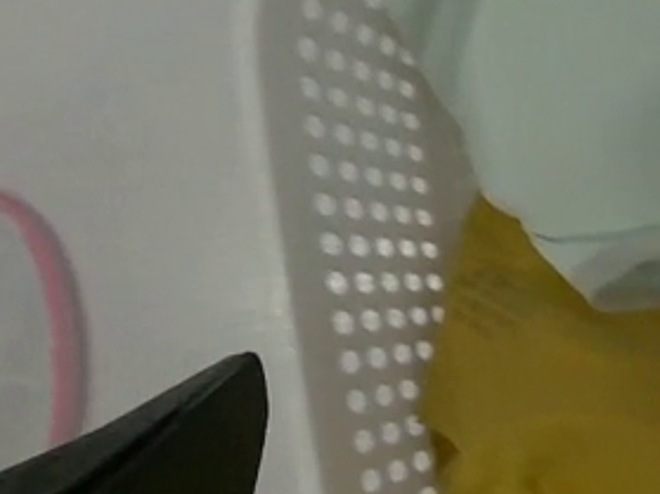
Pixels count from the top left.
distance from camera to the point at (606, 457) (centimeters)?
~24.2 centimeters

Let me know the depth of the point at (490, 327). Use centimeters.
~26.9 centimeters

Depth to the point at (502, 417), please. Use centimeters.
~25.7 centimeters

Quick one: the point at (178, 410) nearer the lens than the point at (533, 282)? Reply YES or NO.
YES

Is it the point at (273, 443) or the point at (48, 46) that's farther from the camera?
the point at (48, 46)

